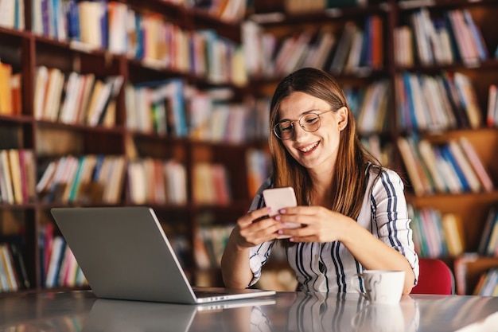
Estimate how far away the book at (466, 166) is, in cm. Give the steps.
Endpoints: (450, 140), (478, 191)
Physical size ~ 31.8 cm
Size in pixels = sqrt((478 - 450)**2 + (191 - 140)**2) = 58 px
Focal length ~ 720 px
Distance from the camera = focal length * physical size / size in pixels = 720 * 31.8 / 58 = 394.8 cm
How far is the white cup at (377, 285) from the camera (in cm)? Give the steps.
Endpoints: (350, 283), (403, 285)
Physical size ~ 10.6 cm
Size in pixels = sqrt((403 - 350)**2 + (285 - 283)**2) = 53 px
Distance from the camera = focal length * physical size / size in pixels = 720 * 10.6 / 53 = 144.0 cm
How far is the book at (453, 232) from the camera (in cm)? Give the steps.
Endpoints: (450, 213), (456, 256)
Physical size ~ 24.4 cm
Size in pixels = sqrt((456 - 450)**2 + (256 - 213)**2) = 43 px
Distance from the camera = focal length * physical size / size in pixels = 720 * 24.4 / 43 = 408.6 cm
